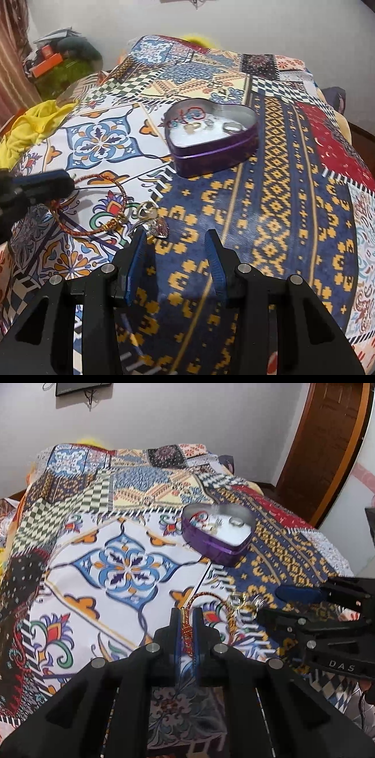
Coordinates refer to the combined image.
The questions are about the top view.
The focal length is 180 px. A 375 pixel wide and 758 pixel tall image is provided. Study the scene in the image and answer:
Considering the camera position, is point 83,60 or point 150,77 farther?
point 83,60

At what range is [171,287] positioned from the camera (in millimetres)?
104

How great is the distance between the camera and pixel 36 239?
108mm

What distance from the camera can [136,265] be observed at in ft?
0.27

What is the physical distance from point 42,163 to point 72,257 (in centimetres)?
12.5

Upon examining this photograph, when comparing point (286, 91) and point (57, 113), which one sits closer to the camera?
point (286, 91)

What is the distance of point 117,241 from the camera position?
0.426 ft

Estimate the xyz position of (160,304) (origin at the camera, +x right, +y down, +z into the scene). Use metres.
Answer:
(-0.016, 0.075, 0.096)

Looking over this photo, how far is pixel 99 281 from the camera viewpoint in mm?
63

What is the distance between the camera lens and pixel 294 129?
7.42 inches

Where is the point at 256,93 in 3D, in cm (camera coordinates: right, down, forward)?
(11.7, -15.4, 25.0)

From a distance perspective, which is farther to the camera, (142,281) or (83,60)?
(83,60)

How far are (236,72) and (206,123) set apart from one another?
0.22 m

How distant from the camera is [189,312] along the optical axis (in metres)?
0.09

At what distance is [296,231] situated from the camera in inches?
4.48

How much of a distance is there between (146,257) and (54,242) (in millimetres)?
82

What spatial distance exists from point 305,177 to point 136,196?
16.1 cm
